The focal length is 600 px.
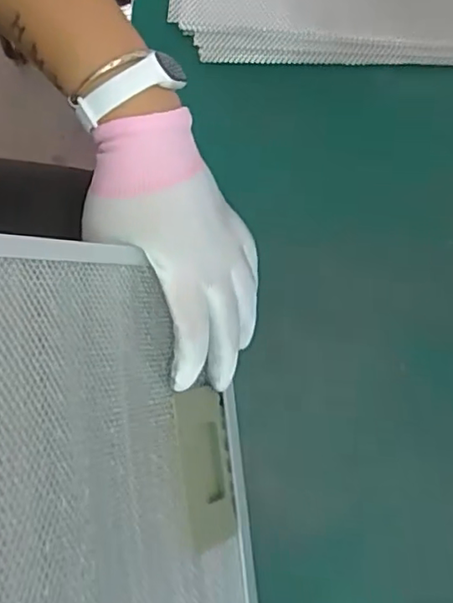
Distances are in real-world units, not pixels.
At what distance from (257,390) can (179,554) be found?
11.7cm

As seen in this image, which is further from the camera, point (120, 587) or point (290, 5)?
point (290, 5)

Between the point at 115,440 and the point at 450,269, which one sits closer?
the point at 115,440

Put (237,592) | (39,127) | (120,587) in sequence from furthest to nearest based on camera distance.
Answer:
(39,127) > (237,592) > (120,587)

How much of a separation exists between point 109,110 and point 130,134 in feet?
0.064

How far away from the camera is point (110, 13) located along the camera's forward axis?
33.8 cm

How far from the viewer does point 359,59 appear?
0.453 m

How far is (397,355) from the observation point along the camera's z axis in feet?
1.497

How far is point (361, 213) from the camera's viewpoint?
0.449 metres

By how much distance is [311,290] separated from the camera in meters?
0.457

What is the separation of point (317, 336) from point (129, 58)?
24.0 centimetres

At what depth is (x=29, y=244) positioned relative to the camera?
0.294m

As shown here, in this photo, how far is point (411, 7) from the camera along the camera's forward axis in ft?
1.453

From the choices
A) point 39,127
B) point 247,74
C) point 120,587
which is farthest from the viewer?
point 39,127

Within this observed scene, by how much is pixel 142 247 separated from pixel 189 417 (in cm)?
10.8

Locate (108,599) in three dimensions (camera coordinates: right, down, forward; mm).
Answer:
(-57, 134, 320)

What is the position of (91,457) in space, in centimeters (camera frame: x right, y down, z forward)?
(-6.8, 7.4, 32.2)

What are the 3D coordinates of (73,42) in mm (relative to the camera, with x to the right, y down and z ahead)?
(-92, -155, 334)

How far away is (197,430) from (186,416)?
0.012 m

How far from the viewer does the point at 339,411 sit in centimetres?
45.3

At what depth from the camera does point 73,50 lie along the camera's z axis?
336 millimetres

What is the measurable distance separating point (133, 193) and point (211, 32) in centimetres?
17.9
